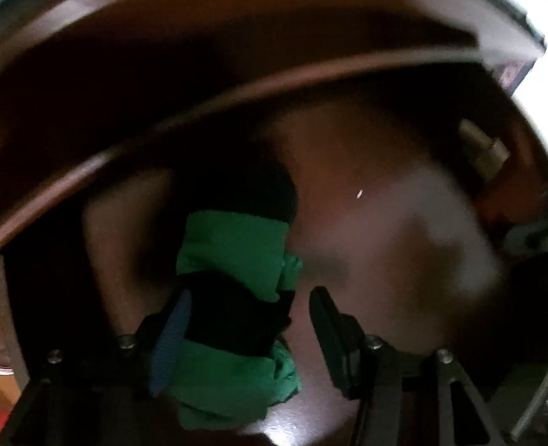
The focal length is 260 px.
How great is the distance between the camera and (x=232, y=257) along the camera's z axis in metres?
0.123

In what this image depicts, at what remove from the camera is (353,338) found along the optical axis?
0.280 feet

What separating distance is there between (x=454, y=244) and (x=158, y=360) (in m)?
0.218

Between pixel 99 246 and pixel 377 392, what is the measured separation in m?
0.178

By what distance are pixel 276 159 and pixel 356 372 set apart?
14.8 cm

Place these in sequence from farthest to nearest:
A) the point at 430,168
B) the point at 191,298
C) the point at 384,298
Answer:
the point at 430,168
the point at 384,298
the point at 191,298

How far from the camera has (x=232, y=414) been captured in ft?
0.302

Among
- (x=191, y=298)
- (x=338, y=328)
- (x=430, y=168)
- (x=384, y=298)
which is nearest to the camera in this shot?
(x=338, y=328)

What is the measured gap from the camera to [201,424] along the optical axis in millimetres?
93

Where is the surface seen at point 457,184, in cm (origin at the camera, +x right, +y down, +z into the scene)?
(17.8, -3.7, 19.8)

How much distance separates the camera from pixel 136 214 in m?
0.158

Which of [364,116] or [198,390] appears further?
[364,116]

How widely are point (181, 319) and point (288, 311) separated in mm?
57

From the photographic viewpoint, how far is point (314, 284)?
0.155 m

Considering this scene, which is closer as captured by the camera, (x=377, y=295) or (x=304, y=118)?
(x=377, y=295)

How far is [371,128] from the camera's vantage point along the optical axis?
0.674ft

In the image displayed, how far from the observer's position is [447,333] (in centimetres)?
15.1

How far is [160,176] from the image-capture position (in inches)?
6.67

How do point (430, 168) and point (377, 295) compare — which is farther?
point (430, 168)

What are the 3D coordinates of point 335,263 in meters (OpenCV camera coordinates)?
(0.040, 0.025, 0.161)

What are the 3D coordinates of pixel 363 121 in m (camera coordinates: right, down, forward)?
(0.081, -0.090, 0.207)

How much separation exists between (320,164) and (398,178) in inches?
2.68

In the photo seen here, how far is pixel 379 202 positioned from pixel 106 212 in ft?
0.654
